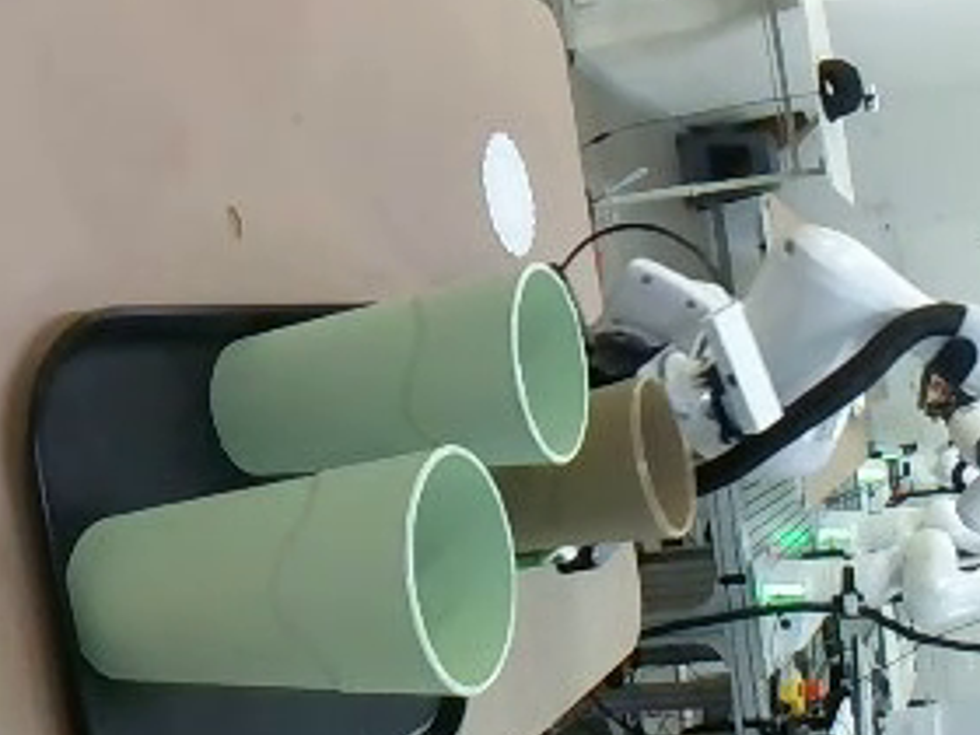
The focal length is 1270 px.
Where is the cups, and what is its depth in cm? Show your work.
Location: (369, 376)
Opposite edges: (210, 378), (587, 363)
Size in the image = √((587 − 210)² + (378 − 363)²) = 377 px
True size ≈ 17.3 cm
Distance = focal length × true size ÷ size in the image = 1270 × 17.3 ÷ 377 = 58.3 cm
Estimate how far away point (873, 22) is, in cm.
429.1
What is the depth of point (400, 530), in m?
0.41
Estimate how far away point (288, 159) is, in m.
0.67
